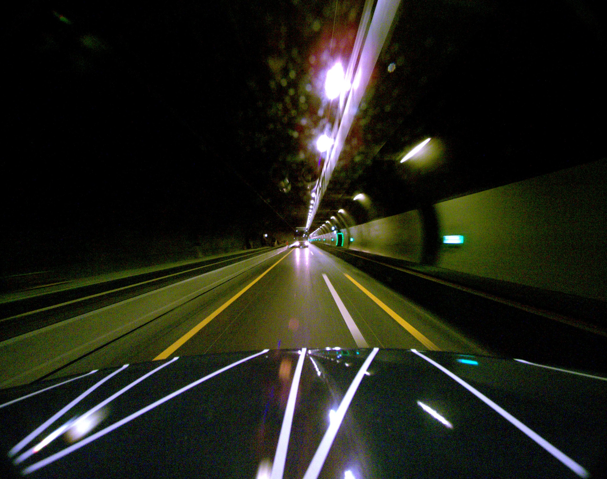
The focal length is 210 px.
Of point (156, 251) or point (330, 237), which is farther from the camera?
point (330, 237)

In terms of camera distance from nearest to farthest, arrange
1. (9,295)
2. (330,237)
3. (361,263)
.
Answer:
(9,295) → (361,263) → (330,237)

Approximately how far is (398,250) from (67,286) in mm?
16867

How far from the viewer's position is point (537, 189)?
5.59 meters

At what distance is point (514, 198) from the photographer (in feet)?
20.5

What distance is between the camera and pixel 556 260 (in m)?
5.38

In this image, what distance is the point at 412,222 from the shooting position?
40.4 ft

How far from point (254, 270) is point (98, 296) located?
6335mm

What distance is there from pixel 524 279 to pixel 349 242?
80.8ft

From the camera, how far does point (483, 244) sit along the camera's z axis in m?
7.57

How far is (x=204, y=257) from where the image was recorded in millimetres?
21024

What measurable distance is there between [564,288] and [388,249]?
11.0 meters

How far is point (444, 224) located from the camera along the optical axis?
31.7 feet

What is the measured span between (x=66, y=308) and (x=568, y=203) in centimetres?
1300

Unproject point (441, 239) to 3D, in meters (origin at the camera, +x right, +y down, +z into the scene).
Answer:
(6.37, -0.10, 9.97)

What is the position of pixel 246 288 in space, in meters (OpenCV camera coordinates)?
(-2.06, 1.65, 7.50)

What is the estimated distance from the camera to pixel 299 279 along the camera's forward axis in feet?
29.6

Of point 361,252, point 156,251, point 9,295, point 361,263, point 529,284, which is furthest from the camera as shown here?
point 361,252

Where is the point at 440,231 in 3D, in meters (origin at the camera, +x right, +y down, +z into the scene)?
(6.37, -0.51, 9.97)

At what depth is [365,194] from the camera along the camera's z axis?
16586 mm

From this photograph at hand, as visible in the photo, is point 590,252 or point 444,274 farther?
point 444,274

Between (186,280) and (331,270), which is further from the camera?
(331,270)

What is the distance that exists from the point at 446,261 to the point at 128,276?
1517 cm
